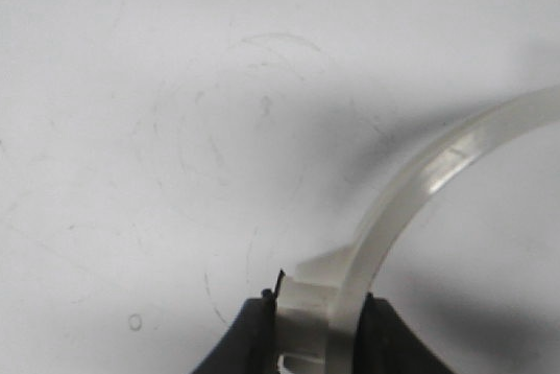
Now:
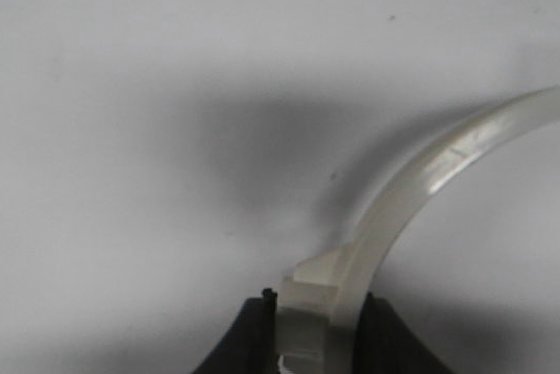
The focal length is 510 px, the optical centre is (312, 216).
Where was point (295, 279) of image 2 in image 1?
moved
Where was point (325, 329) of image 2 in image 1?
moved
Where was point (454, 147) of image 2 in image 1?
moved
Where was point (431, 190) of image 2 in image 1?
moved
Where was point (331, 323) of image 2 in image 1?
moved
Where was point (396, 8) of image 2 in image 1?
out of view
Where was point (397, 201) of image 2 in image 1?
moved
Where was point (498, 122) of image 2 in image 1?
moved
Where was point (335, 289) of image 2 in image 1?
moved
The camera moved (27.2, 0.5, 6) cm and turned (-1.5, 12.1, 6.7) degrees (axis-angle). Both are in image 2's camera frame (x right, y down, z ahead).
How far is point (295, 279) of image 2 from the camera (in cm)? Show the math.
In image 1: it moved, so can't triangulate
Depth ≈ 12.3 cm
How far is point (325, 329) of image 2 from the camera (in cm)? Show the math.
In image 1: it moved, so can't triangulate
Depth ≈ 11.9 cm
